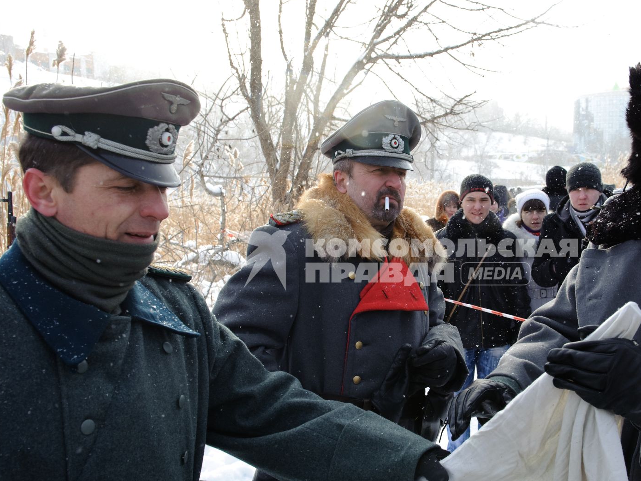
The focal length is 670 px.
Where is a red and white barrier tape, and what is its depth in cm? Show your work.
Position in the image: (485, 310)
Opposite edges: (444, 298), (525, 320)
Size in the image = sqrt((525 - 444)^2 + (320 - 298)^2) = 84 px
Actual size: about 40.2 cm
Depth = focal length * actual size / size in the image = 670 * 40.2 / 84 = 320.6 cm
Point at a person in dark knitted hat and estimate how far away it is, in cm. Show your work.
Position in the image: (482, 280)
Opposite edges: (466, 437), (477, 174)
Size in the image = sqrt((477 - 466)^2 + (437 - 174)^2) = 263 px
Actual size: about 131.8 cm
Depth = focal length * actual size / size in the image = 670 * 131.8 / 263 = 335.8 cm
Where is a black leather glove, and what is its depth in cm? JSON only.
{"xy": [613, 379], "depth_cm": 107.9}
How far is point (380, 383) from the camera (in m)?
1.802
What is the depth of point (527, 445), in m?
1.174
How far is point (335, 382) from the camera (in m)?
1.784
